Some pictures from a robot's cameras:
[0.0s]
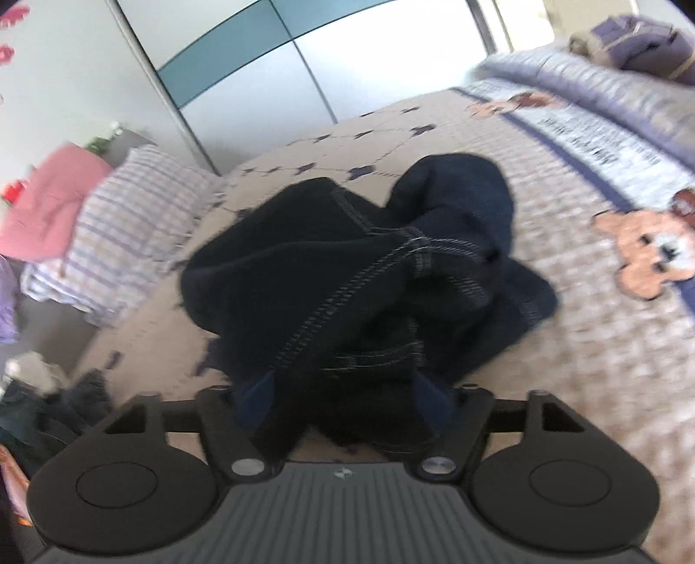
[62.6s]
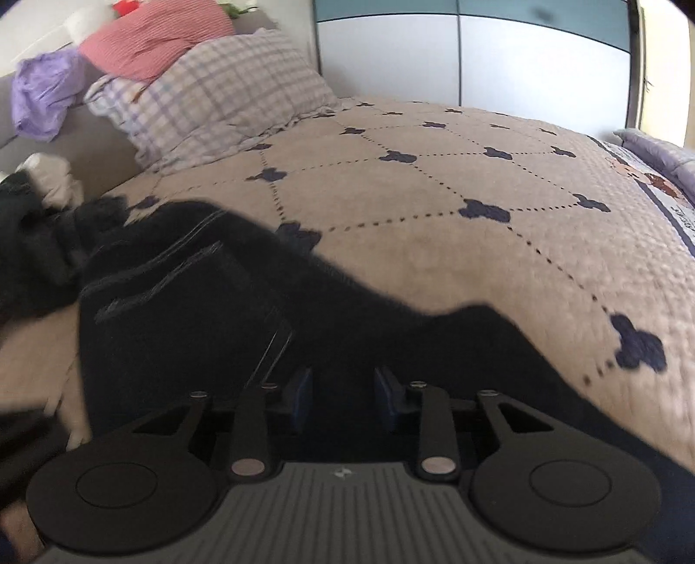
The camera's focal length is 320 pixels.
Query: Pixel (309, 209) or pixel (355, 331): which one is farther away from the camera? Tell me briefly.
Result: Probably pixel (309, 209).
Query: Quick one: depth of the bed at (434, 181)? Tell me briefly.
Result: 0.384 m, roughly.
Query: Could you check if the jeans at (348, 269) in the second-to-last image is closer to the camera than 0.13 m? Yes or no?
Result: no
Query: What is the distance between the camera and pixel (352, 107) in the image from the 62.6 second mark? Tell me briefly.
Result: Close to 0.928 m.
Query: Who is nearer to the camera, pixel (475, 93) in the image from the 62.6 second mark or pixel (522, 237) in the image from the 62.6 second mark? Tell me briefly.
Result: The nearer one is pixel (522, 237) in the image from the 62.6 second mark.
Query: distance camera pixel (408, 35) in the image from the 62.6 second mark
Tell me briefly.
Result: 1.175 m from the camera.
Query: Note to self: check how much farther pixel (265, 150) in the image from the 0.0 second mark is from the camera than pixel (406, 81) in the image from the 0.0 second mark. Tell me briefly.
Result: Roughly 0.332 m.
